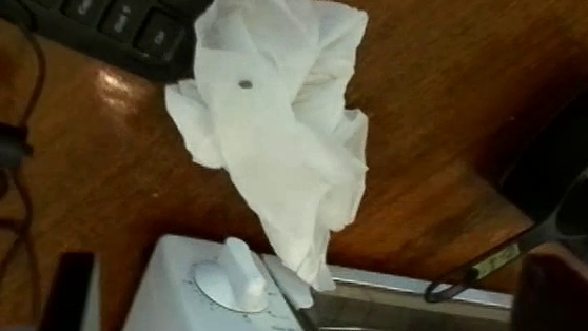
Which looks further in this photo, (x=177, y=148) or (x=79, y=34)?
(x=177, y=148)

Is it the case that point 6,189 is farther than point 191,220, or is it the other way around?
point 191,220

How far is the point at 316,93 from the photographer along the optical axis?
0.40 m

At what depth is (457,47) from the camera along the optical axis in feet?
1.46

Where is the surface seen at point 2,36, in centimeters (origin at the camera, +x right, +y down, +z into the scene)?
(-13.5, -6.1, 34.5)

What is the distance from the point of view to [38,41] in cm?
35.3

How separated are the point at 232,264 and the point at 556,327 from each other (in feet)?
0.79

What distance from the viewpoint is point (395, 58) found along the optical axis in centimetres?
43.3

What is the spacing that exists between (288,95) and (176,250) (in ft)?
0.32

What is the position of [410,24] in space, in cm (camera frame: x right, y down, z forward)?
(5.9, -7.3, 42.6)

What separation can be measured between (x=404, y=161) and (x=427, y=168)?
1.7cm

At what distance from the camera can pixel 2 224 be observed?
389mm

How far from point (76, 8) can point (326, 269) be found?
18.6cm

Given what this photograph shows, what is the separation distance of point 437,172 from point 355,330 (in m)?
0.12

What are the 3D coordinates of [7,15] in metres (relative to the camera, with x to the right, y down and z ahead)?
(-0.123, -0.065, 0.321)

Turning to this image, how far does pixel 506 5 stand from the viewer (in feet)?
1.45

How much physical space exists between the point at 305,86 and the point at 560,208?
175 millimetres

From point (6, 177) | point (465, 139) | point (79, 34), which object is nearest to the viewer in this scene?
point (79, 34)

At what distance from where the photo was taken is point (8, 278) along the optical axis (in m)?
0.41

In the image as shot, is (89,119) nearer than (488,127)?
Yes

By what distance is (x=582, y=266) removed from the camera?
1.847 ft

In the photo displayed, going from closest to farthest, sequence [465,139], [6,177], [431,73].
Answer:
[6,177]
[431,73]
[465,139]

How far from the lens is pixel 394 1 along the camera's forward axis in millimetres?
415
